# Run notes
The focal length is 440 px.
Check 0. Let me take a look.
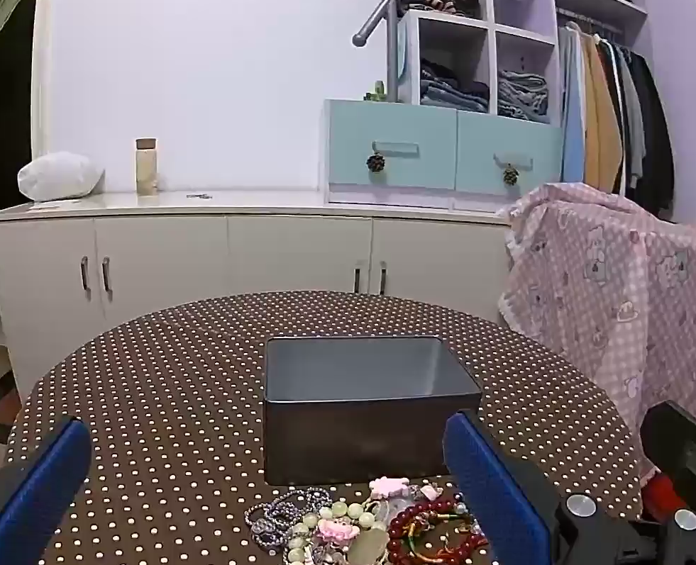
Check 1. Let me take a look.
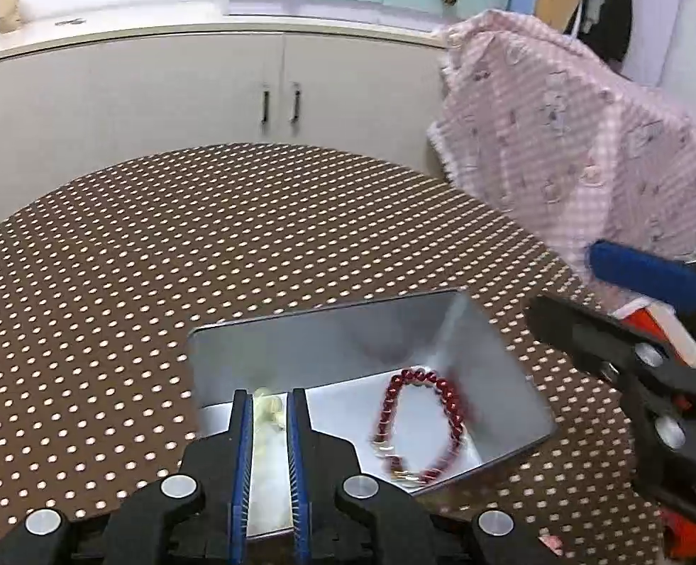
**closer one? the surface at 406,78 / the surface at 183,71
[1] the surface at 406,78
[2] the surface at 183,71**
2

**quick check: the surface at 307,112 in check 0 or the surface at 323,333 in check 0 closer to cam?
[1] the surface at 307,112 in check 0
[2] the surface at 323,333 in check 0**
2

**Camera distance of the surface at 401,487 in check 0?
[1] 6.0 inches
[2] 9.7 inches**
2

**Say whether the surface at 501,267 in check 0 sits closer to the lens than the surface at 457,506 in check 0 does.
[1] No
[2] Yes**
1

